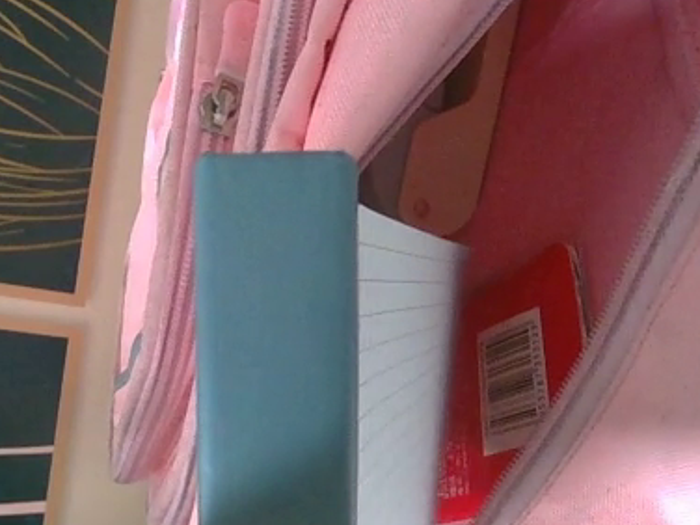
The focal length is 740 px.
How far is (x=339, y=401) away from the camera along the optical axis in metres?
0.062

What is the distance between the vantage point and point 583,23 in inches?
10.22

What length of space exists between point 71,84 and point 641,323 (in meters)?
0.649

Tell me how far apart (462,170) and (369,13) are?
110mm

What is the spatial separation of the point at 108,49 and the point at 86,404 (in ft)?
1.141

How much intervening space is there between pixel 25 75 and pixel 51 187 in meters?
0.107

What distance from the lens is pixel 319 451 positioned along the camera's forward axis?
61mm

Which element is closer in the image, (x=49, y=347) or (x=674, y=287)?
(x=674, y=287)

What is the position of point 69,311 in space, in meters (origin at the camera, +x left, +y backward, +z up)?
(0.266, -0.673, -0.046)

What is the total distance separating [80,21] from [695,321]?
2.232ft

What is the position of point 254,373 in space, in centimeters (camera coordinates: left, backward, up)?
(0.8, -6.1, -0.9)

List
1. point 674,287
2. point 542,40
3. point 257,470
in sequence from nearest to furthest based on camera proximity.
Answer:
point 257,470 < point 674,287 < point 542,40

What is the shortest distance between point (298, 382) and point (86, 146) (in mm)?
696

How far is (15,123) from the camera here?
0.672 m

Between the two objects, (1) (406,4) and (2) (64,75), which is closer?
(1) (406,4)

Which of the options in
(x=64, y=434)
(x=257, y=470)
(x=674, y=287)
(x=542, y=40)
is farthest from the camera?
(x=64, y=434)

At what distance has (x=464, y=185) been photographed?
279 mm

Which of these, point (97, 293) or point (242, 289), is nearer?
point (242, 289)

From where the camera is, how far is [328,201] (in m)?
0.062

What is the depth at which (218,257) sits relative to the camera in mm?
61

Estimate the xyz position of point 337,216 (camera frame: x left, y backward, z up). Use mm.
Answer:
(1, -62, 4)

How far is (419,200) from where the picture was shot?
0.271 meters

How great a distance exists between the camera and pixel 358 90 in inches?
6.94
